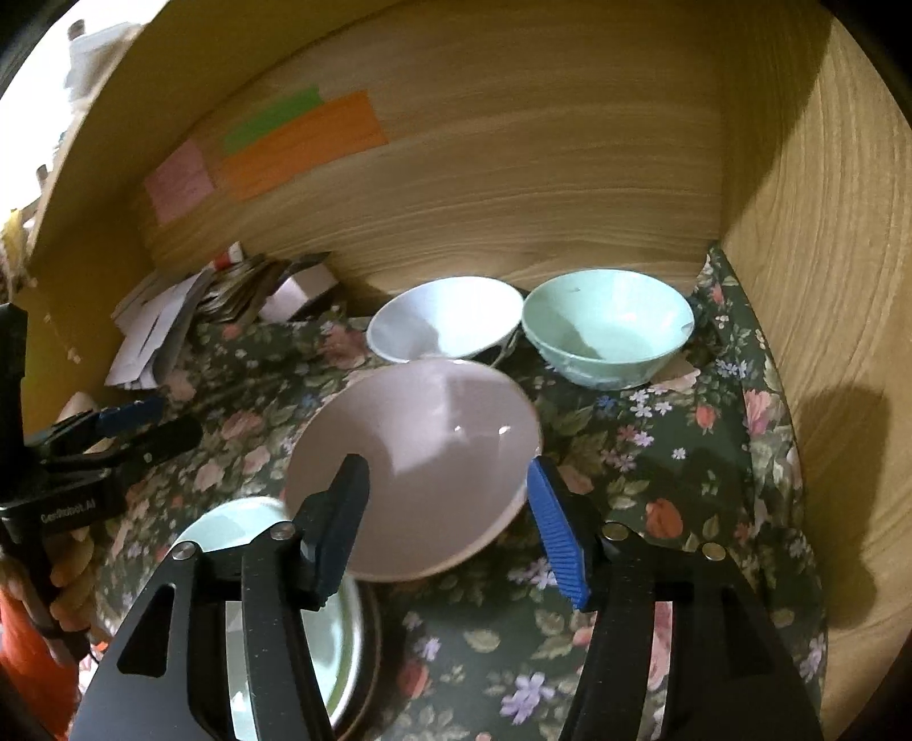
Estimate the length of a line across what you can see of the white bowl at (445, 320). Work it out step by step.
Actual size ≈ 14.4 cm
Edges: (369, 324), (521, 312)
Apparent size = √((521 − 369)² + (324 − 312)²) = 152 px
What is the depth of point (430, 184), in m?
0.302
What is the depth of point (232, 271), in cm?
36.2
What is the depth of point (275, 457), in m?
0.296
